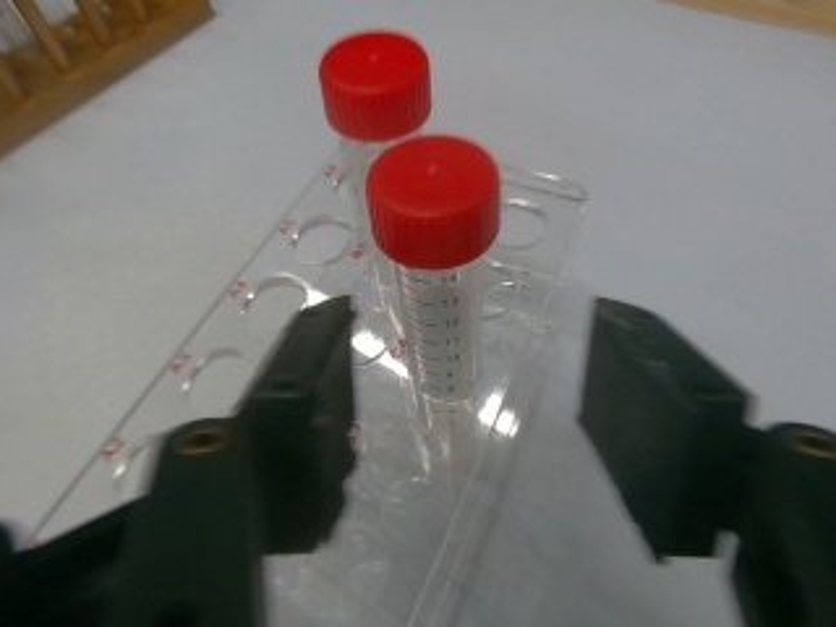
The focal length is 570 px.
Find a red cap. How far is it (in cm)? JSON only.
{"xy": [374, 66], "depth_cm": 10.3}
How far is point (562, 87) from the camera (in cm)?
30.4
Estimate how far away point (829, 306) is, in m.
0.211
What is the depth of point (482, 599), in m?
0.164
